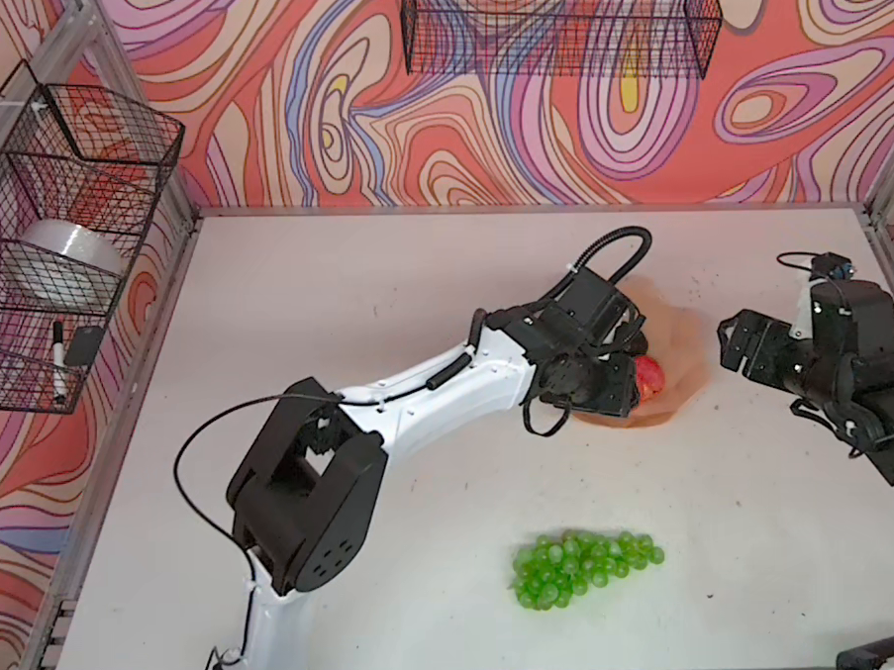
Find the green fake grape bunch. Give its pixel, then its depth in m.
(556, 568), 0.809 m
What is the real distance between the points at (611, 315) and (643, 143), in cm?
54.9
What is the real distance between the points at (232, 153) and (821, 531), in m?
1.021
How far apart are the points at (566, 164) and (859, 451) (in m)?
0.745
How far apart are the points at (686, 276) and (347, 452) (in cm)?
78.0
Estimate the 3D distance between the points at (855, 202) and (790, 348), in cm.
69.5
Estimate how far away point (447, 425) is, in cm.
58.2
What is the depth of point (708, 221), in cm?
126.5
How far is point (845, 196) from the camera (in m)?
1.291
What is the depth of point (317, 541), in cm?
48.6
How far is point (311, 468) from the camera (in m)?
0.542
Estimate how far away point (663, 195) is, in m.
1.268
